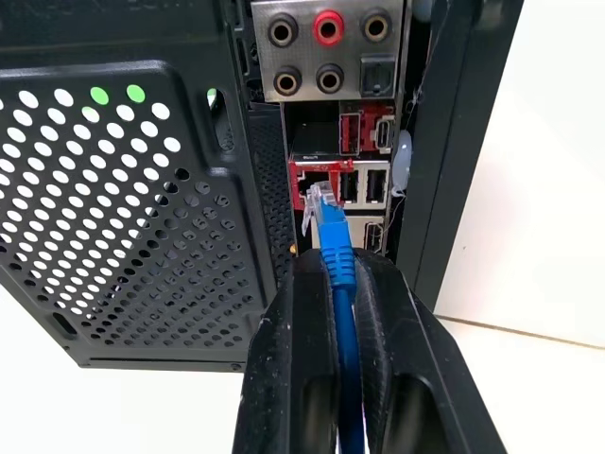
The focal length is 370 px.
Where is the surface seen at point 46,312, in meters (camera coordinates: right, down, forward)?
(-0.117, 0.040, 0.172)

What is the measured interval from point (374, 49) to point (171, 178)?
0.228 feet

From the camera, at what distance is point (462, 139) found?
110 mm

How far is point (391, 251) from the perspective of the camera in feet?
0.474

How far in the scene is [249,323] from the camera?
0.551ft

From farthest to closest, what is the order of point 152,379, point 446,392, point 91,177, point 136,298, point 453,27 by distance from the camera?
point 152,379 > point 136,298 > point 91,177 > point 453,27 > point 446,392

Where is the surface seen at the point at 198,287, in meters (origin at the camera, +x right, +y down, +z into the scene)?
(-0.040, 0.024, 0.151)

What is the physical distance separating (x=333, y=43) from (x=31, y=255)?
13.6 cm

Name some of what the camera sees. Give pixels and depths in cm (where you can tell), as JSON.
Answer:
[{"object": "blue ethernet cable", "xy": [337, 260]}, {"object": "port", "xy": [312, 179], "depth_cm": 12.6}, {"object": "black computer tower", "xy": [143, 189], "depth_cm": 12.0}]

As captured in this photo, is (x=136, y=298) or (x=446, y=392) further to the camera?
(x=136, y=298)

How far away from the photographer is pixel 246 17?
0.321ft

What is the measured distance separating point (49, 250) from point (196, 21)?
10.6 centimetres

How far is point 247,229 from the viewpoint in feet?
0.425

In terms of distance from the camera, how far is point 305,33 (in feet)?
0.307

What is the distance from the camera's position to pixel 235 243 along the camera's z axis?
0.443ft

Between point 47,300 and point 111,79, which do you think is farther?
point 47,300

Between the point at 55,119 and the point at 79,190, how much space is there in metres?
0.025

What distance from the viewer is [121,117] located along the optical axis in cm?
10.3
